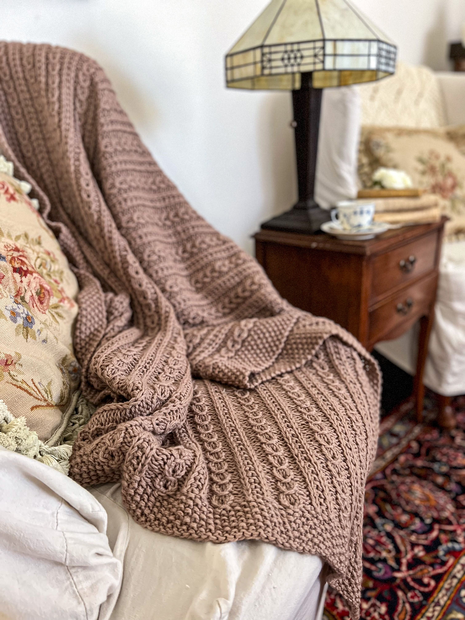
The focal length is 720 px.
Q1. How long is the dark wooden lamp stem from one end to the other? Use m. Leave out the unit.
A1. 0.36

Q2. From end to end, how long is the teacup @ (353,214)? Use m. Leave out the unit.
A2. 0.09

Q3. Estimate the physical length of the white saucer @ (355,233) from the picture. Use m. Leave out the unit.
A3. 0.14

